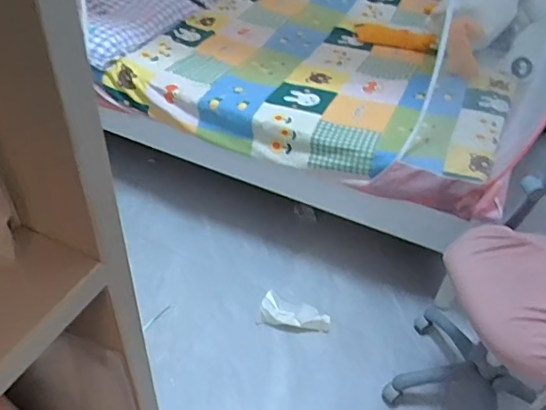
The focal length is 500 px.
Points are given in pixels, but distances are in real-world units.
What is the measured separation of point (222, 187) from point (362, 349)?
37.01 inches

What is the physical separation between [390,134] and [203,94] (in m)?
0.653

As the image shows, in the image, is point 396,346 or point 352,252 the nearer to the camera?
point 396,346

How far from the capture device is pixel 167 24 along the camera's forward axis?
6.560 ft

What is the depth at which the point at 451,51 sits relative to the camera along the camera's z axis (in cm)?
169.8

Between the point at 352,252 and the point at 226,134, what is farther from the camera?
the point at 352,252

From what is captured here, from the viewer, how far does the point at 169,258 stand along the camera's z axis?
1.924 meters

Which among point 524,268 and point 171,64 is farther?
point 171,64

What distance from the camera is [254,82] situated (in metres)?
1.800

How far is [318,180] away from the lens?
1.896 m

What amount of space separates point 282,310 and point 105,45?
114.3cm

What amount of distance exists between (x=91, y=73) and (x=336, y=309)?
1.254m

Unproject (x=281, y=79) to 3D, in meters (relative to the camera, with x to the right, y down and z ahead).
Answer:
(0.029, -0.452, 1.807)

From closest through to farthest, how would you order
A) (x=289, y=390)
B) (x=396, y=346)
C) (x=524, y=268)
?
(x=524, y=268), (x=289, y=390), (x=396, y=346)

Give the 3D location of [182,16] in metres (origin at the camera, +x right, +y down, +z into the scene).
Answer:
(-0.370, -0.768, 2.041)

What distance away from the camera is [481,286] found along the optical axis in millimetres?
1492

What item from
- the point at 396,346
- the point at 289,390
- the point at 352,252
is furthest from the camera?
the point at 352,252

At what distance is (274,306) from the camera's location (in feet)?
5.782

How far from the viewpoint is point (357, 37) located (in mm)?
1933

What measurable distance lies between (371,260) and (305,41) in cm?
93.8

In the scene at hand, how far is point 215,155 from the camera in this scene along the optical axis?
2137 millimetres

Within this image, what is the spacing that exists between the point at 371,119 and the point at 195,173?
975mm

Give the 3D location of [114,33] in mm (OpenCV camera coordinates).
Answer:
(-588, -636, 1857)
